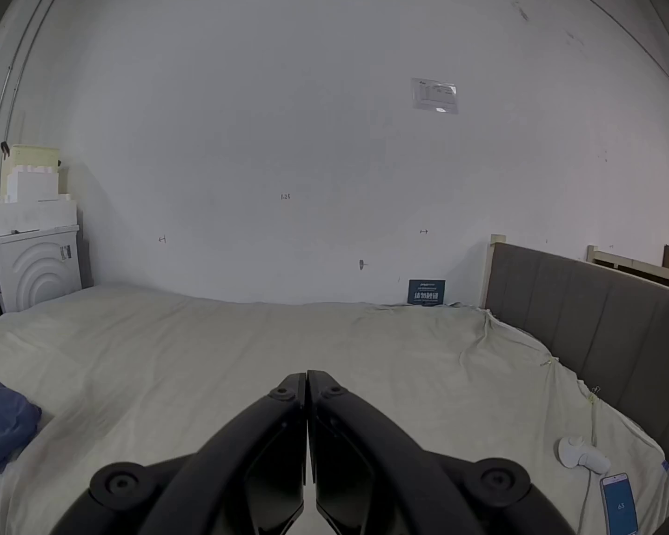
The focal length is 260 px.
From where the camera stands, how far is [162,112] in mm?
1005

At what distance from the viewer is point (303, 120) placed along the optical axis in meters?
1.032

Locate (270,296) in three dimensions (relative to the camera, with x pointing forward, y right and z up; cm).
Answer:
(118.5, -29.0, -13.3)

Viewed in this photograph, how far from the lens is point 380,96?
1.007 meters

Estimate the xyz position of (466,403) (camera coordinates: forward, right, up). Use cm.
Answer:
(48.8, 29.4, -29.6)

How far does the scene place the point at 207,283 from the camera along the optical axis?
1.177m

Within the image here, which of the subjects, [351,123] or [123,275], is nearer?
[351,123]

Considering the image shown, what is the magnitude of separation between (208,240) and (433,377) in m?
1.074

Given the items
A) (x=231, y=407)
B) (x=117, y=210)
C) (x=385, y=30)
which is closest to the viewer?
(x=231, y=407)

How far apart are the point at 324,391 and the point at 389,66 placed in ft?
4.375

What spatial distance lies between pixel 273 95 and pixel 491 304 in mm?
1319

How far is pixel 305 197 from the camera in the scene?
110.1 cm

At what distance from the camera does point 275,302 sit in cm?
119.0

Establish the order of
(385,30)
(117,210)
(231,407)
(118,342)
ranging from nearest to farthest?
(231,407) → (118,342) → (385,30) → (117,210)

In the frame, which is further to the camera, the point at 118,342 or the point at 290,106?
the point at 290,106

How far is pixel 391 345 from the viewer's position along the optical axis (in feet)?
2.502

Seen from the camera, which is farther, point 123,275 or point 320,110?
point 123,275

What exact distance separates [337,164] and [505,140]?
0.849m

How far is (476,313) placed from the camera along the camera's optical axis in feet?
3.168

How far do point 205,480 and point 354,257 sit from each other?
1.117 meters

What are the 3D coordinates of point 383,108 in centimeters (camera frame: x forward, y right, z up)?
(101.8, 22.9, 69.6)

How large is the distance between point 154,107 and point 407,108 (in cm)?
127.6

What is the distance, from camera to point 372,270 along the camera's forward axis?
3.809 ft
